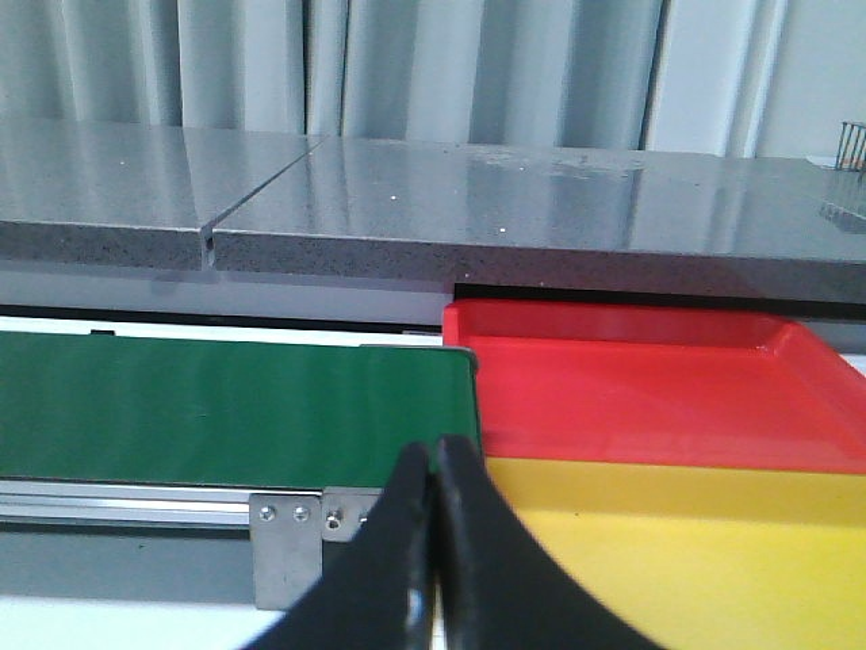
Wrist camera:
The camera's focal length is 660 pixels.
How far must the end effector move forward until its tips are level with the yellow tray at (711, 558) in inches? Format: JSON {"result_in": 7.9}
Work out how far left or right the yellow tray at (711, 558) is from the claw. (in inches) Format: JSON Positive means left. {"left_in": -5.9}
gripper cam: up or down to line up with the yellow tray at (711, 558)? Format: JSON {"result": "down"}
